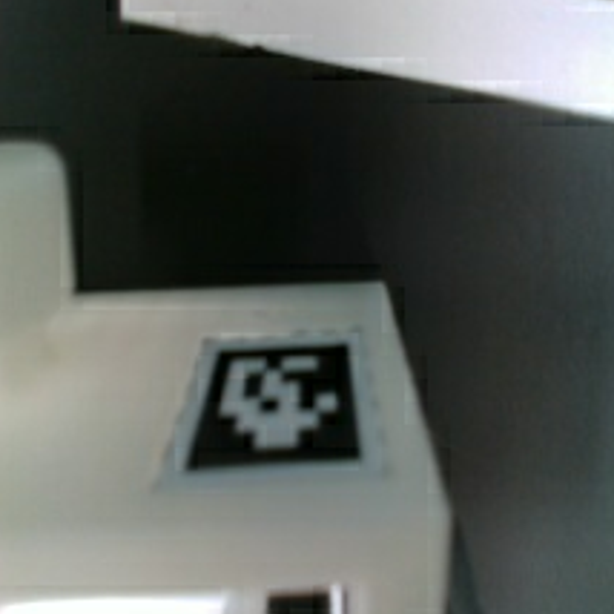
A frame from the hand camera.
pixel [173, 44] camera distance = 7.9 cm
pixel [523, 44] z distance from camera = 7.8 cm
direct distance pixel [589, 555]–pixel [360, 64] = 7.7 cm
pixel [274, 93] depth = 8.1 cm
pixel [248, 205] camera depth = 8.4 cm
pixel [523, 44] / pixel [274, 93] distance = 4.4 cm
